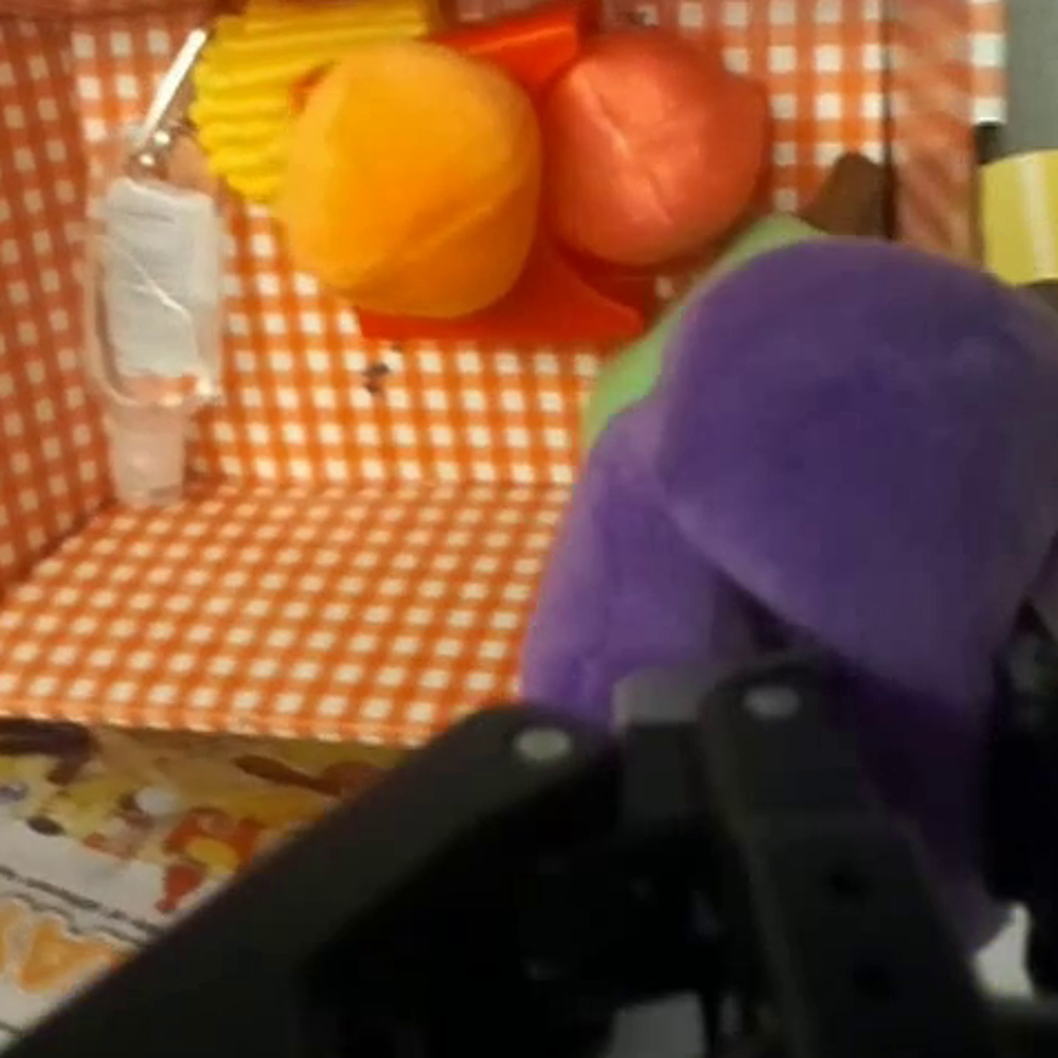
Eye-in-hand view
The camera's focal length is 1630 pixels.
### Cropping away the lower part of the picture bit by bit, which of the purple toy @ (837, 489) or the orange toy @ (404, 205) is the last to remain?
The orange toy.

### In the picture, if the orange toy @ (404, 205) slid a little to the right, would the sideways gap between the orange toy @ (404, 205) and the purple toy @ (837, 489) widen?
No.

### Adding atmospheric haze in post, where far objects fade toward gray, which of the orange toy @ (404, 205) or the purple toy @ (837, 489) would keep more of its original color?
The purple toy.

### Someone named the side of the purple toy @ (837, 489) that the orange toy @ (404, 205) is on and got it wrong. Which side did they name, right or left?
Right.

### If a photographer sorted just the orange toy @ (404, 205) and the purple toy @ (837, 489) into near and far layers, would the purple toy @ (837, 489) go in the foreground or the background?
The foreground.

